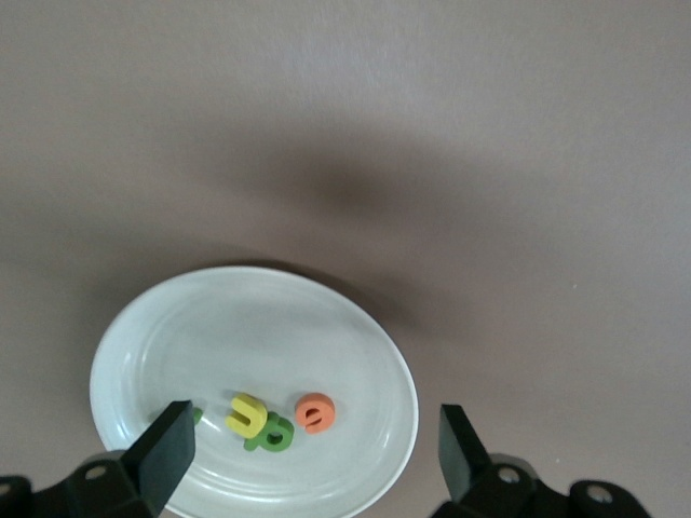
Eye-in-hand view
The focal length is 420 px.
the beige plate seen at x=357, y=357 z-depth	10 in
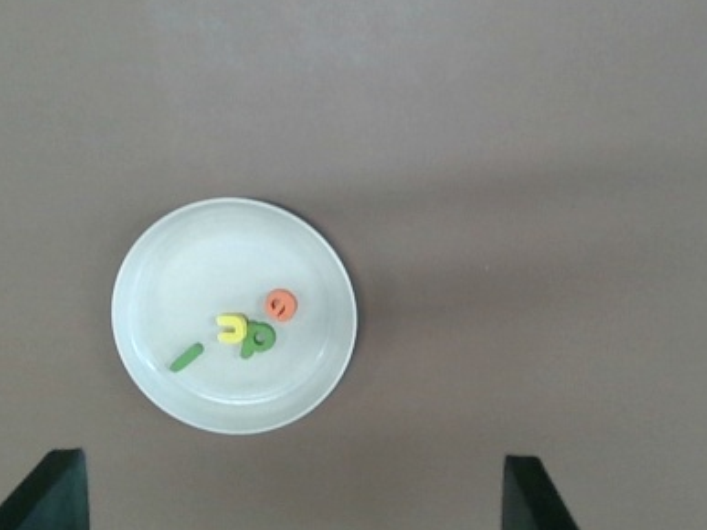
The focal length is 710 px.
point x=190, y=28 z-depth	21 in
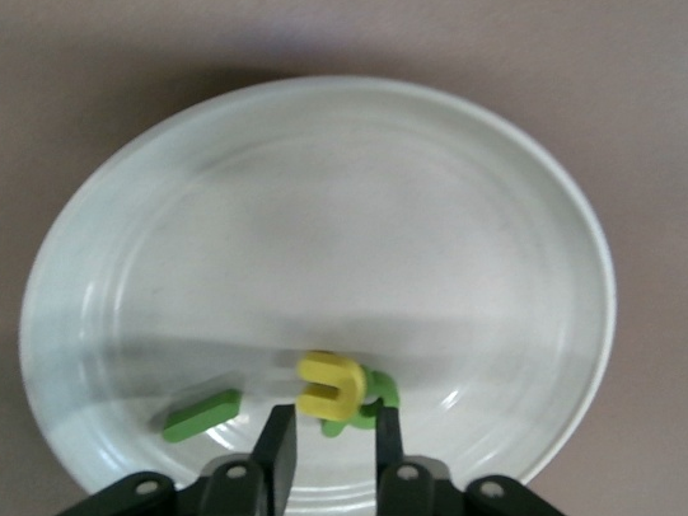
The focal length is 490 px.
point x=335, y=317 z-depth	7 in
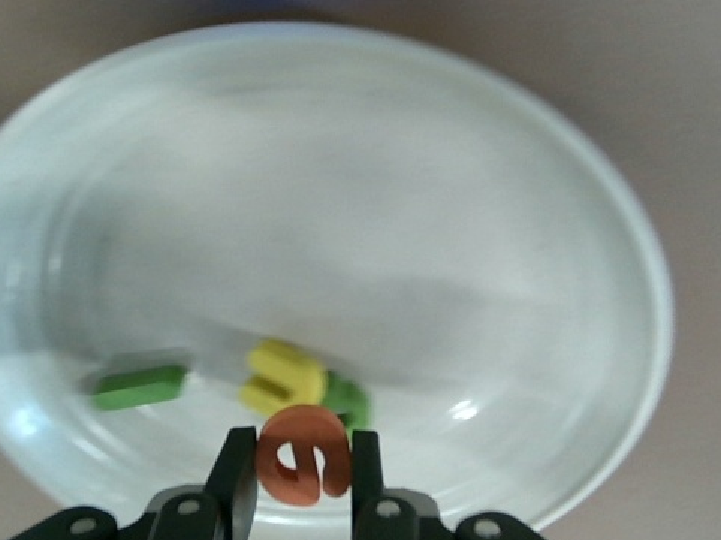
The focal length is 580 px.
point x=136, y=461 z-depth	8 in
